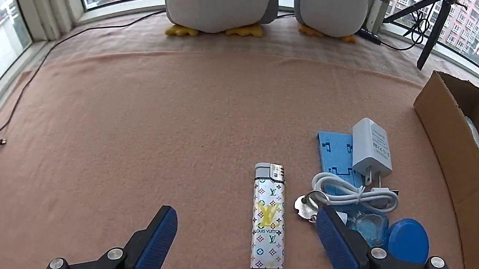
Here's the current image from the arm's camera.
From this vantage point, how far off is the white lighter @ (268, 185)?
0.159 m.
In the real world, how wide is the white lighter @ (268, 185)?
0.021 m.
